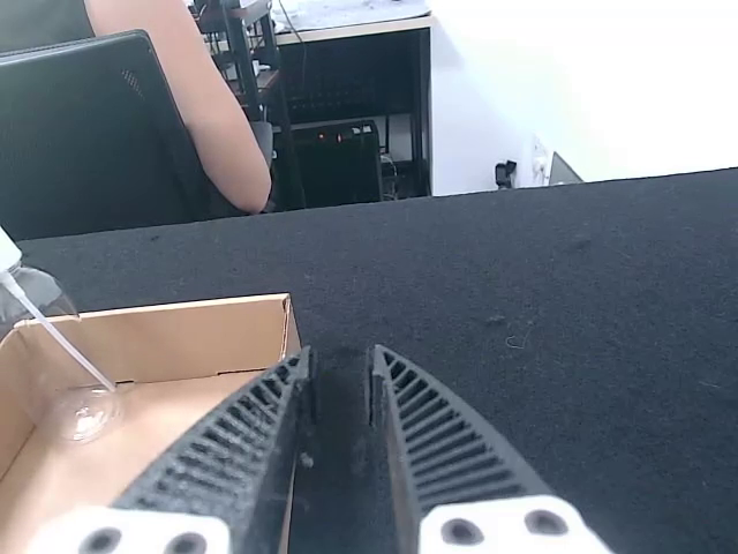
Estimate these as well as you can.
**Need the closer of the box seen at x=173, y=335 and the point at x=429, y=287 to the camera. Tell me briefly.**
The box seen at x=173, y=335, it seems.

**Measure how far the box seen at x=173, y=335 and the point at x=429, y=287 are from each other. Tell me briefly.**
About 15.0 centimeters apart.

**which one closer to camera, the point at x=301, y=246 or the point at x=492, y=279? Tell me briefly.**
The point at x=492, y=279, it seems.

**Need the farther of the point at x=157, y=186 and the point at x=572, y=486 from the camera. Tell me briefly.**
Farther: the point at x=157, y=186

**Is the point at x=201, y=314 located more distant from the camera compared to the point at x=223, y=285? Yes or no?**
No

